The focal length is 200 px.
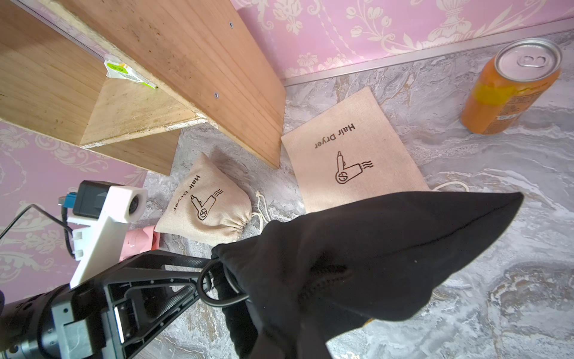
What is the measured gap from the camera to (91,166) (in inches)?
23.90

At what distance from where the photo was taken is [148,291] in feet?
0.626

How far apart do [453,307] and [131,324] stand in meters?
0.380

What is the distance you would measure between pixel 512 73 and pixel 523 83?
1.6 cm

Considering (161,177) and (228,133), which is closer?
(228,133)

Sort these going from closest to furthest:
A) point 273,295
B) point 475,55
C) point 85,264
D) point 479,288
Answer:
point 273,295 → point 85,264 → point 479,288 → point 475,55

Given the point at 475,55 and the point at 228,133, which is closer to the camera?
the point at 228,133

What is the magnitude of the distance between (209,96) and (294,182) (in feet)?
0.757

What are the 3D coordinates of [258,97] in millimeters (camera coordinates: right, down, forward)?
(-56, -144, 398)

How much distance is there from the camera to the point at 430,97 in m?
0.369

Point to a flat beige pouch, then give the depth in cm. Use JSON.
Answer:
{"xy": [350, 155], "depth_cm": 40.0}

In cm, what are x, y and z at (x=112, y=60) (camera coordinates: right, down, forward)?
(-32.1, -19.7, 36.8)

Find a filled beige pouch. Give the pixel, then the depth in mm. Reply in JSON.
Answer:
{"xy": [208, 205], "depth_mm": 430}

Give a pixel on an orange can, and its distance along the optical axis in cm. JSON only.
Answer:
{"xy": [509, 87], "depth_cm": 23.2}

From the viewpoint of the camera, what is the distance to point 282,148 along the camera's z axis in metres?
0.477

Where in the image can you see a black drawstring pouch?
[388, 255]

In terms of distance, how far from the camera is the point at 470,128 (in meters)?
0.314

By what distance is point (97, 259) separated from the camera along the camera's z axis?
187mm

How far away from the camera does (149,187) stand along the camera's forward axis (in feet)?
2.155

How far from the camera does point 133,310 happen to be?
170 millimetres

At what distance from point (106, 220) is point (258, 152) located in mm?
247
